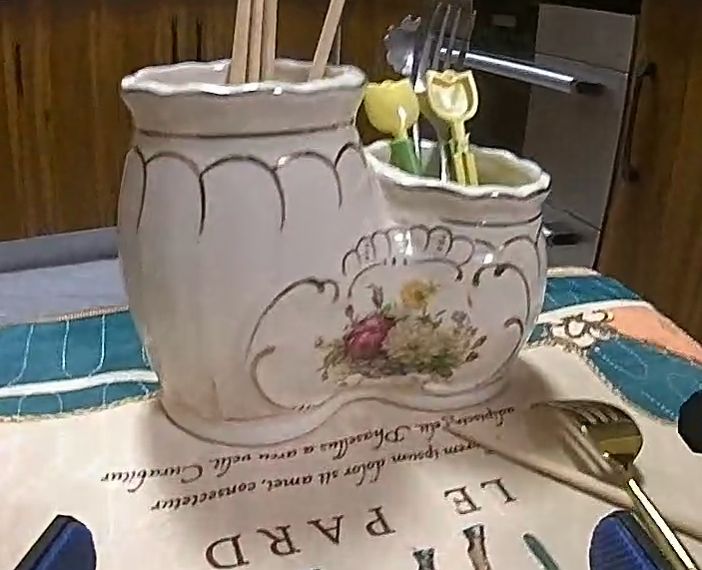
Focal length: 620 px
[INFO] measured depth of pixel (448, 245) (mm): 219
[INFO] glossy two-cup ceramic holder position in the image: (336, 259)
